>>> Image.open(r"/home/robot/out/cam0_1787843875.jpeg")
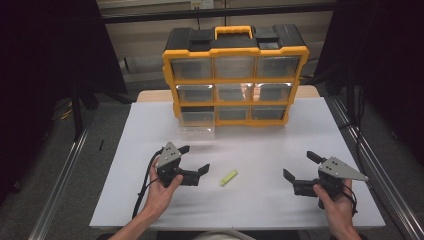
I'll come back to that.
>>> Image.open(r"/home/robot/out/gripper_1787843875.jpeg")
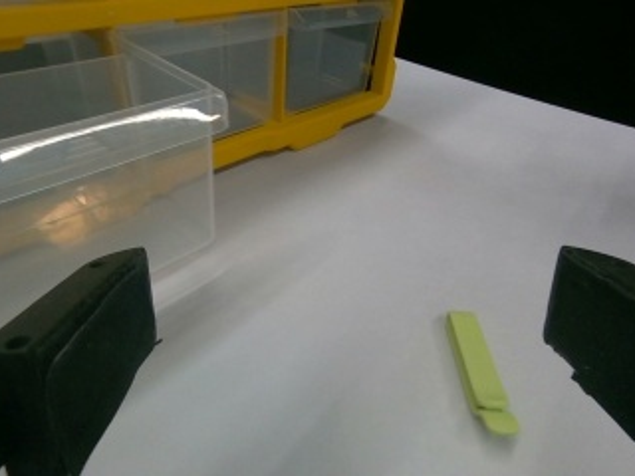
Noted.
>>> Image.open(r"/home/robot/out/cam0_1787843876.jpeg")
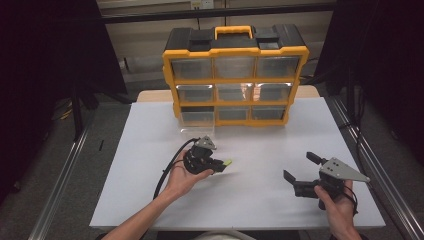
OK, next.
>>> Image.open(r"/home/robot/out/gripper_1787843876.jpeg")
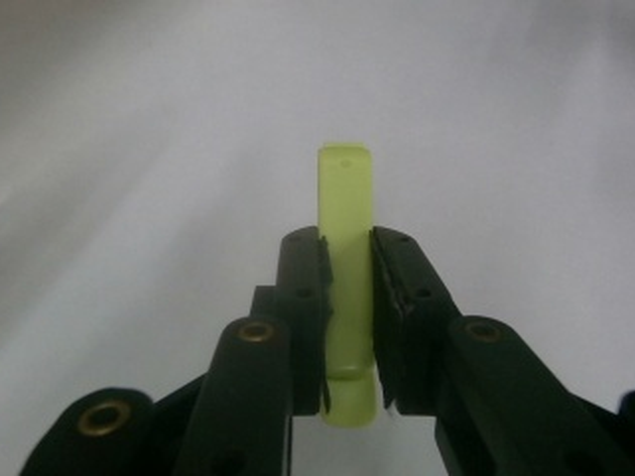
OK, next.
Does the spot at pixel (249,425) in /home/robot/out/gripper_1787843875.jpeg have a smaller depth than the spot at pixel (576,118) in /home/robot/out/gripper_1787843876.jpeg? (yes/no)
yes

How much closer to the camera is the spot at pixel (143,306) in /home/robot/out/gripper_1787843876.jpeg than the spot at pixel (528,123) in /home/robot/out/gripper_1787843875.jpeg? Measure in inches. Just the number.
11.7

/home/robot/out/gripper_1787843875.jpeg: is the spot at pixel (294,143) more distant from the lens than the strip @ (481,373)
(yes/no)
yes

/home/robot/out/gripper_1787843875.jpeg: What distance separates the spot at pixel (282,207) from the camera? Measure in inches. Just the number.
11.4

